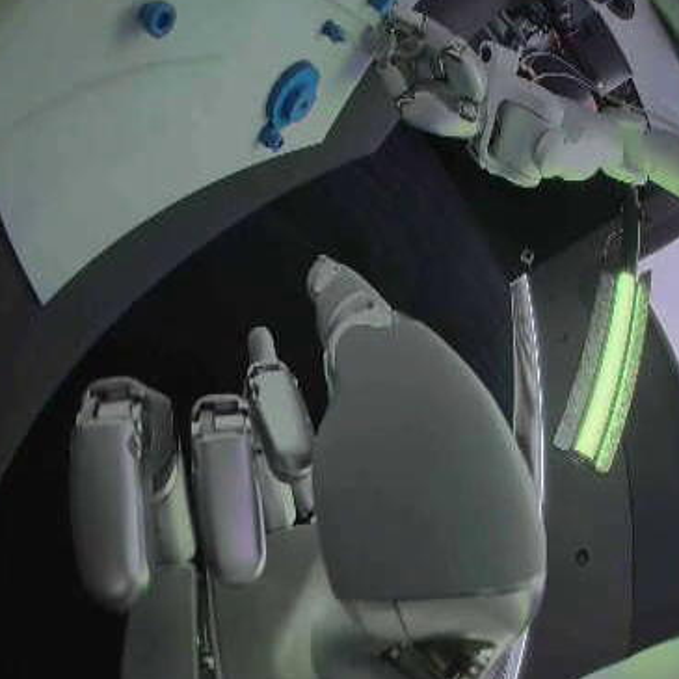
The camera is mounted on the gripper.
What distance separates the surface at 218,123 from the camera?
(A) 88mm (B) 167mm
(B)
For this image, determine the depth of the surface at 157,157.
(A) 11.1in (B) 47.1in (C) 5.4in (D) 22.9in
(C)
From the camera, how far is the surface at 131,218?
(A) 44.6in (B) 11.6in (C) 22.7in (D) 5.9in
(D)
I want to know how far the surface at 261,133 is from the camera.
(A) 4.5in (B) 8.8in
(B)
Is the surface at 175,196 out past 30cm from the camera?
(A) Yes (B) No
(B)
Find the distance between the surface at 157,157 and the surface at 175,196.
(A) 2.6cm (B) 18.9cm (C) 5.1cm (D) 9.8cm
(C)
